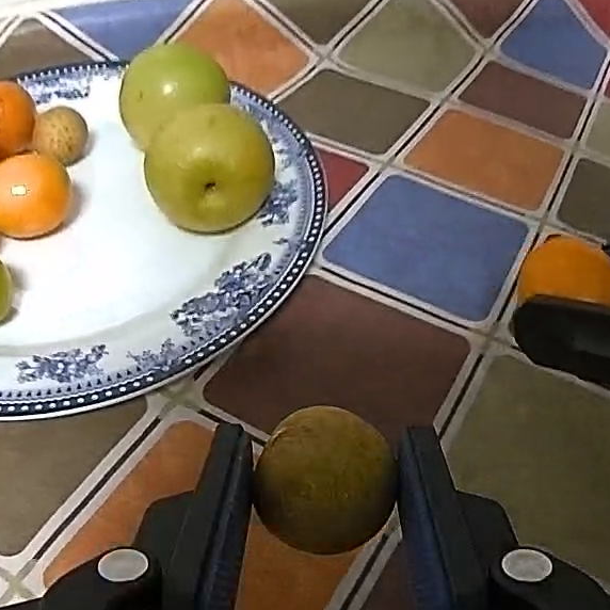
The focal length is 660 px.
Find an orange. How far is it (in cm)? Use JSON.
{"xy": [25, 194], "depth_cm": 22.7}
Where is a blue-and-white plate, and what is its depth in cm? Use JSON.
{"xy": [126, 300], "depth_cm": 22.3}
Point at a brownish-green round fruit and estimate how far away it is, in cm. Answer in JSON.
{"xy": [327, 468], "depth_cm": 10.8}
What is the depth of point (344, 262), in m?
0.25
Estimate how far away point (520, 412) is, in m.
0.20
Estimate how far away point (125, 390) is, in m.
0.18
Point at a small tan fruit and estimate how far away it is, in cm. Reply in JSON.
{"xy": [61, 131], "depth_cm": 26.6}
